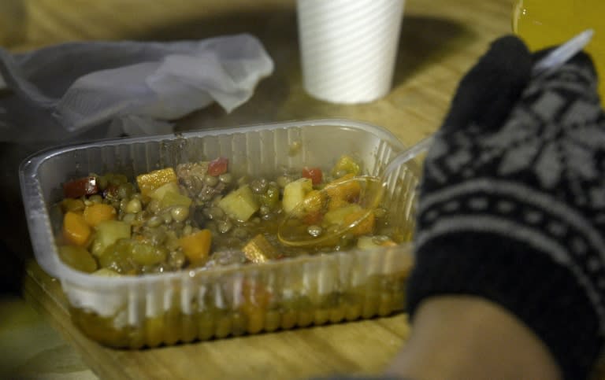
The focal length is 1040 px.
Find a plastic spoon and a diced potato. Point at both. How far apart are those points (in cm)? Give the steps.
Plastic spoon: pixel (376, 185), depth: about 49.1 cm
Diced potato: pixel (239, 204), depth: about 48.5 cm
Gap in the image plane: about 6.5 cm
Depth gap = 49.1 - 48.5 = 0.6 cm
Distance = sqrt(gap in the image plane^2 + depth gap^2) = sqrt(6.5^2 + 0.6^2) = 6.5 cm
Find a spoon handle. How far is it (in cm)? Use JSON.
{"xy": [536, 71], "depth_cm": 40.6}
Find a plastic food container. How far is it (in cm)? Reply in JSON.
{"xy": [240, 283], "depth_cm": 41.6}
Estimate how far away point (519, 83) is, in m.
0.395
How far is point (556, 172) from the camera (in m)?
0.371
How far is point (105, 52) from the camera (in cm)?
61.3
